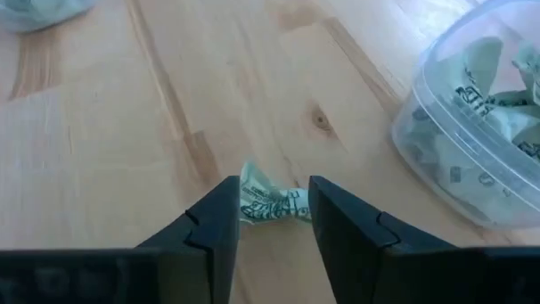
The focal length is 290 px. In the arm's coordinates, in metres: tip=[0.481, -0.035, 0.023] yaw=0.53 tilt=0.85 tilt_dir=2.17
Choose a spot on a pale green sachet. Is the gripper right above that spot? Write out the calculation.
Pale green sachet: at (271, 204)
Going straight down, the gripper lands at: (279, 207)
Gap right in the image ~ -0.003 m
Gap up in the image ~ 0.001 m
Image right, in the arm's axes = (cos(yaw), sin(yaw)) = (cos(0.53), sin(0.53)) = (0.863, 0.506)
Image up, in the arm's axes = (-sin(yaw), cos(yaw)) = (-0.506, 0.863)
Move = gap right * image right + gap up * image up = -0.003 * (0.863, 0.506) + 0.001 * (-0.506, 0.863) = (-0.003, -0.001) m
Goal = tip + move = (0.481, -0.035) + (-0.003, -0.001) = (0.478, -0.036) m
Distance to move = sqrt((-0.003)**2 + (-0.001)**2) = 0.003 m
Lined up (within 0.02 m)? 0.003 < 0.02, so yes
